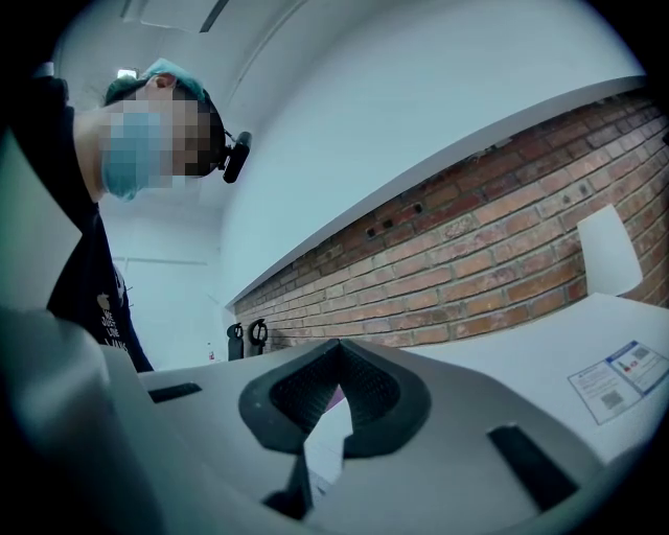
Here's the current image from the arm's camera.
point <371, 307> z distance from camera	58.9 centimetres.
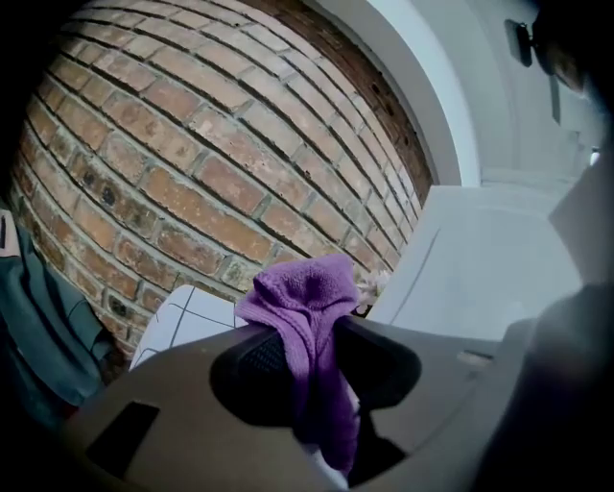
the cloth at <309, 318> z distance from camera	8.5 centimetres.
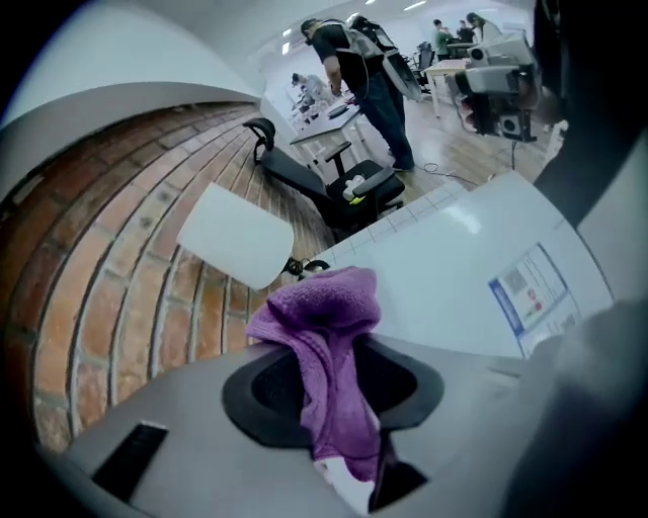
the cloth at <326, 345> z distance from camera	9.2 centimetres.
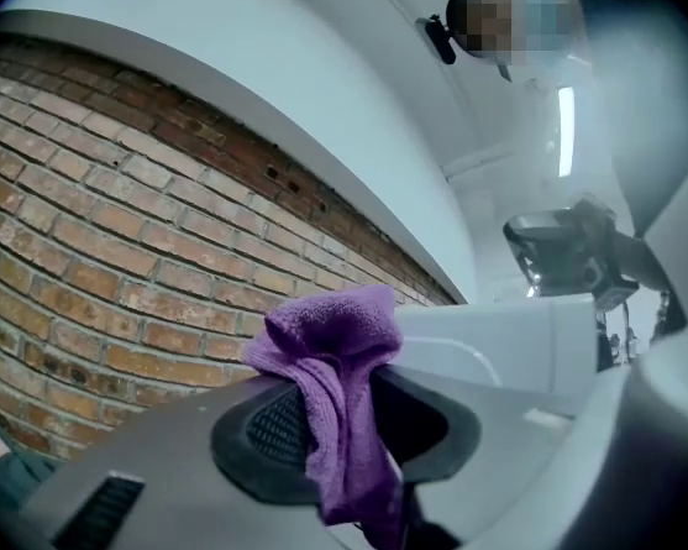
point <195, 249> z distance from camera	31.8 centimetres.
